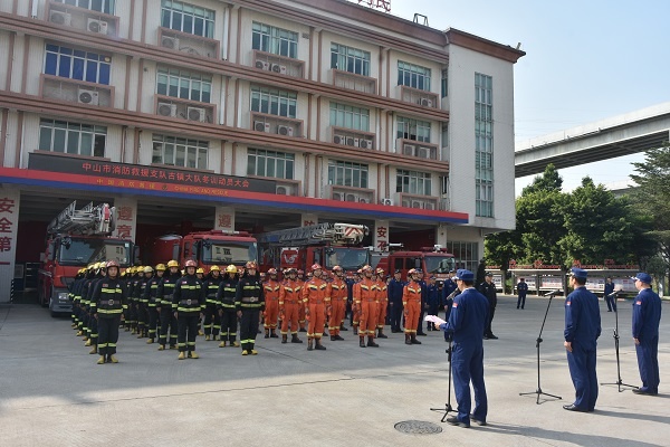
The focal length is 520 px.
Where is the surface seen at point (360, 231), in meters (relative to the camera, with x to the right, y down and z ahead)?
(0.91, 0.30, 18.92)

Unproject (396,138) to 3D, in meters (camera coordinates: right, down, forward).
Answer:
(3.92, -5.40, 33.09)

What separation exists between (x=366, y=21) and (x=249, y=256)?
67.1 ft

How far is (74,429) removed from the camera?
554 centimetres

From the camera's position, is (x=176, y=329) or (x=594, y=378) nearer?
(x=594, y=378)

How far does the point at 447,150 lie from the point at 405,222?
5.62m

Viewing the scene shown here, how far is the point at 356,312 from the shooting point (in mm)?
14680

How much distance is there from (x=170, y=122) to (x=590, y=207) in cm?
3275

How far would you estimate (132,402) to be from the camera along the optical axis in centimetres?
667

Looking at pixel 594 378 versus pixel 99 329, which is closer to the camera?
pixel 594 378

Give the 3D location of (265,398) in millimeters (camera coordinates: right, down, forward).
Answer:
(-938, 2349, 7035)

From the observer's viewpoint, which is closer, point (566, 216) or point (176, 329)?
point (176, 329)

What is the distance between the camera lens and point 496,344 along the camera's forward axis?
13.3m

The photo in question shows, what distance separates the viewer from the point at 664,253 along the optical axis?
141 ft

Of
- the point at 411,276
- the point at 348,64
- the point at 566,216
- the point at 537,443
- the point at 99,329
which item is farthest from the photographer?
the point at 566,216

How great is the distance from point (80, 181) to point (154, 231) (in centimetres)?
864

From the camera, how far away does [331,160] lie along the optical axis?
30.7m

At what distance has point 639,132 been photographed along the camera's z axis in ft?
149

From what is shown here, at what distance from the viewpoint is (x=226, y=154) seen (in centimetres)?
2744

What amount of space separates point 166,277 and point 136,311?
2854 mm

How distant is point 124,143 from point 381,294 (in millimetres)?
17550

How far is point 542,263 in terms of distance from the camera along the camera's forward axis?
43.6m

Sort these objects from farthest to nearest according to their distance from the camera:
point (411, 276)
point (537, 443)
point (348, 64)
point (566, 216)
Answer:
point (566, 216)
point (348, 64)
point (411, 276)
point (537, 443)
